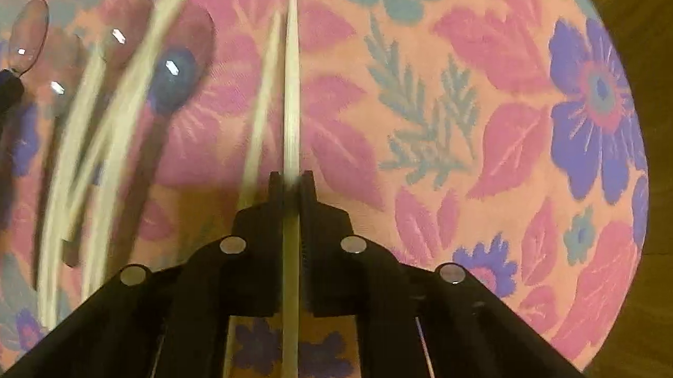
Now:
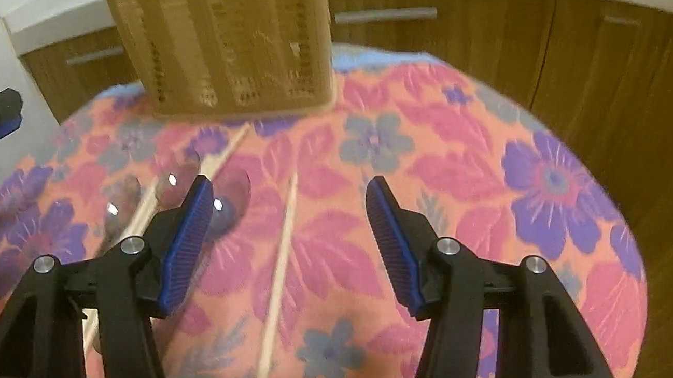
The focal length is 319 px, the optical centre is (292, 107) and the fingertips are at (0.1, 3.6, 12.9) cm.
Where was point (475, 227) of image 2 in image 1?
[508, 129]
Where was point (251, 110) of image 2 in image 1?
out of view
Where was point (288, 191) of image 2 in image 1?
[267, 40]
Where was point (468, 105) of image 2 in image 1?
out of view
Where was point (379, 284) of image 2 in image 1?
[380, 189]
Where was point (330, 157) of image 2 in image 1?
out of view
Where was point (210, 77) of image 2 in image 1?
out of view
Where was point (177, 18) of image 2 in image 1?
out of view
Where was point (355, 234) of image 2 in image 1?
[355, 112]
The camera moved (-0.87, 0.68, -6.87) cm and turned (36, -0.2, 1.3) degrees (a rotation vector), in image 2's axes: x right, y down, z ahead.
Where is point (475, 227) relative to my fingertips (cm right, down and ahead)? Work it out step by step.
In image 1: (508, 129)
Lens distortion: too large to triangulate
Depth by eye ≈ 16.9 cm
Right of the camera ≈ 11.7 cm
Down from the camera ≈ 7.7 cm
Offset = (right, down, depth) − fingertips = (11.7, 7.7, 16.9) − (0.1, 3.6, 12.9) = (11.6, 4.1, 4.0) cm
Between the fingers? no
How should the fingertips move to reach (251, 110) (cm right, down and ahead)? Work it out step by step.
In image 1: out of view, so can't triangulate
Depth by eye ≈ 28.5 cm
Right of the camera = (x − centre x) × depth / focal length = (251 − 292) × 28.5 / 319 = -3.7 cm
Down from the camera = (y − centre y) × depth / focal length = (110 − 107) × 28.5 / 319 = 0.3 cm
Offset = (right, down, depth) − fingertips = (-3.7, 0.3, 28.5) − (0.1, 3.6, 12.9) = (-3.8, -3.3, 15.6) cm
Between the fingers? no
